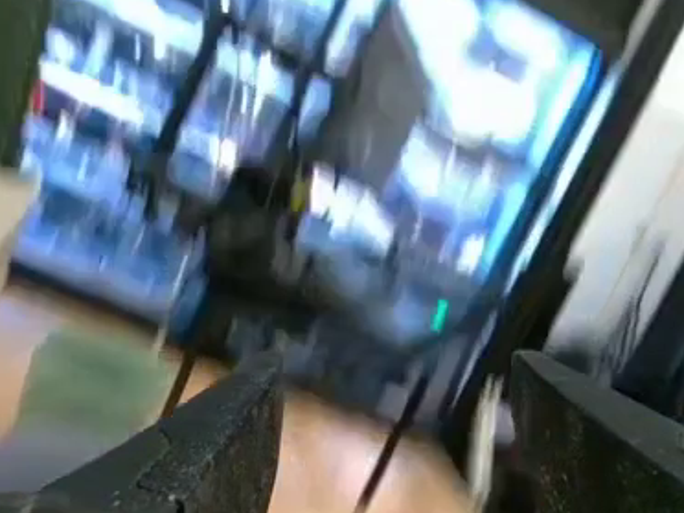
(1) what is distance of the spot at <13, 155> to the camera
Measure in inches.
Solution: 24.4 inches from the camera.
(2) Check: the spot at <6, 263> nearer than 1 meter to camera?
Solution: Yes.
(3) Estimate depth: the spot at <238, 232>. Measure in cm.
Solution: Estimated at 60.2 centimeters.
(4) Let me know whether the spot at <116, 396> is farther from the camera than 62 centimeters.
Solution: No.
